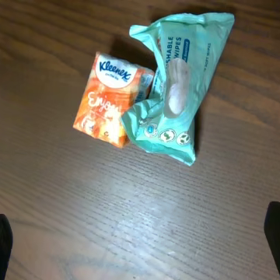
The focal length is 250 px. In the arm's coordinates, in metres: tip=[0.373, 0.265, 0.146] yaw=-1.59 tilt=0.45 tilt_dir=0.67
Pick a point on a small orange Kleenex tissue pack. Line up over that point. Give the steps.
Small orange Kleenex tissue pack: at (109, 99)
Where the gripper would land: (178, 162)
Gap right in the image: about -0.054 m
Gap up in the image: about 0.058 m
Image right, in the arm's axes = (cos(yaw), sin(yaw)) = (cos(-1.59), sin(-1.59)) = (-0.019, -1.000)
Image up, in the arm's axes = (-sin(yaw), cos(yaw)) = (1.000, -0.019)
Move = gap right * image right + gap up * image up = -0.054 * (-0.019, -1.000) + 0.058 * (1.000, -0.019) = (0.059, 0.053) m
Goal = tip + move = (0.373, 0.265) + (0.059, 0.053) = (0.432, 0.318) m
Length of the move = sqrt(0.059^2 + 0.053^2) = 0.079 m
Lined up to begin with (within 0.02 m)? 0.079 >= 0.02, so no
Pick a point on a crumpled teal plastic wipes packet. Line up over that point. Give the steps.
Crumpled teal plastic wipes packet: at (176, 85)
Where the gripper would land: (178, 162)
Gap right in the image: about 0.003 m
Gap up in the image: about 0.067 m
Image right, in the arm's axes = (cos(yaw), sin(yaw)) = (cos(-1.59), sin(-1.59)) = (-0.019, -1.000)
Image up, in the arm's axes = (-sin(yaw), cos(yaw)) = (1.000, -0.019)
Move = gap right * image right + gap up * image up = 0.003 * (-0.019, -1.000) + 0.067 * (1.000, -0.019) = (0.067, -0.004) m
Goal = tip + move = (0.373, 0.265) + (0.067, -0.004) = (0.440, 0.261) m
Length of the move = sqrt(0.067^2 + (-0.004)^2) = 0.067 m
Lined up to begin with (within 0.02 m)? 0.067 >= 0.02, so no
